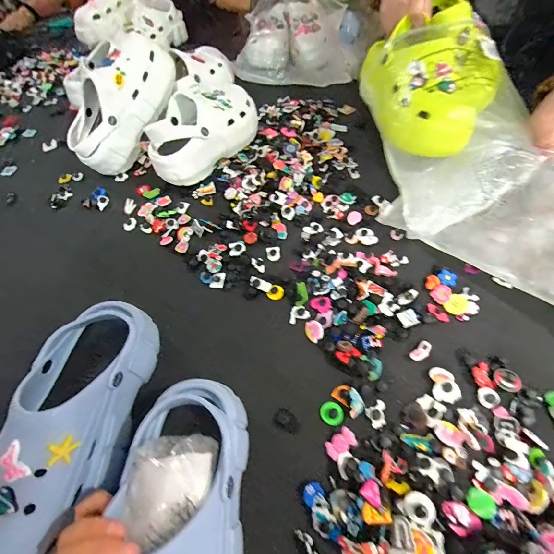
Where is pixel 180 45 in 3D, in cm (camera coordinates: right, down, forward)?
(-29.8, -71.3, 93.5)

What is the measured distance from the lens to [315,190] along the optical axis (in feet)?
1.819

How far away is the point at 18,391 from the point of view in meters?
0.284

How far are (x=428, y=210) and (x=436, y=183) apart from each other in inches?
1.78

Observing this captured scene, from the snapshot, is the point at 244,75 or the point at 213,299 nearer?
the point at 213,299

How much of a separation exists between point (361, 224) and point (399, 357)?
0.228m

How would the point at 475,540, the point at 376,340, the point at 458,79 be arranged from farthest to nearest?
the point at 458,79 > the point at 376,340 > the point at 475,540

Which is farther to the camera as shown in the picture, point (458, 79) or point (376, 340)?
point (458, 79)

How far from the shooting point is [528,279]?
42.0 centimetres

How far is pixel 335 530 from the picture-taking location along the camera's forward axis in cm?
28.9

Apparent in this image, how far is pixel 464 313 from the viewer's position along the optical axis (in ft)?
1.347

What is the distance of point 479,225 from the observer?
19.16 inches

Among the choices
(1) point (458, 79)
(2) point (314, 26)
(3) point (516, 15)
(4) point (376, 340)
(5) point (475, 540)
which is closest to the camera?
(5) point (475, 540)

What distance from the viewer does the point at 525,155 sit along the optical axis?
0.397m

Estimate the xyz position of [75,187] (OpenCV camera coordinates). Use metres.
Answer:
(-0.403, -0.178, 0.608)

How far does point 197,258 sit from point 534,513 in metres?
0.491

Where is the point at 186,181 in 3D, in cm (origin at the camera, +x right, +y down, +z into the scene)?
(-16.5, -17.4, 55.4)

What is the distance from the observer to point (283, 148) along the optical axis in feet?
1.976

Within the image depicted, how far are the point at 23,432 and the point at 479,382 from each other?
1.530 ft

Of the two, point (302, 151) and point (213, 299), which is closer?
point (213, 299)

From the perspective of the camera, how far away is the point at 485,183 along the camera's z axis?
0.418 m

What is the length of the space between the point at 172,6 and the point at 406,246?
982 millimetres

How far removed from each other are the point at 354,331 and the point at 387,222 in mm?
213
